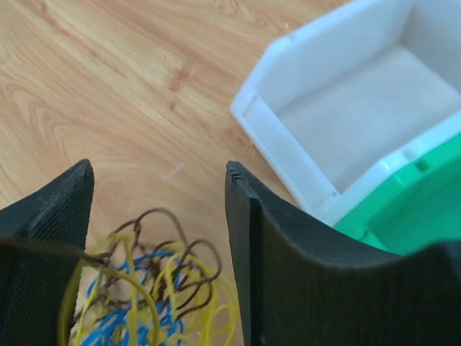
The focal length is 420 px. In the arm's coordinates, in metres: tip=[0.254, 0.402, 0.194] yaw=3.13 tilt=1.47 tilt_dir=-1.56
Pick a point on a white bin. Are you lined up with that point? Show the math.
White bin: pixel (389, 74)
Where the gripper would land if lowered vertically: (215, 286)
Gap right in the picture: about 0.159 m
Gap up in the picture: about 0.165 m
Picture right, in the arm's axes = (cos(yaw), sin(yaw)) = (cos(3.13), sin(3.13)) = (-1.000, 0.012)
Picture up, in the arm's axes = (-sin(yaw), cos(yaw)) = (-0.012, -1.000)
Move = gap right * picture right + gap up * picture up = 0.159 * (-1.000, 0.012) + 0.165 * (-0.012, -1.000) = (-0.161, -0.163) m
Goal = tip + move = (0.254, 0.402) + (-0.161, -0.163) = (0.093, 0.239) m
Distance to move = sqrt((-0.161)^2 + (-0.163)^2) = 0.229 m
Lined up (within 0.02 m)? 0.229 >= 0.02, so no
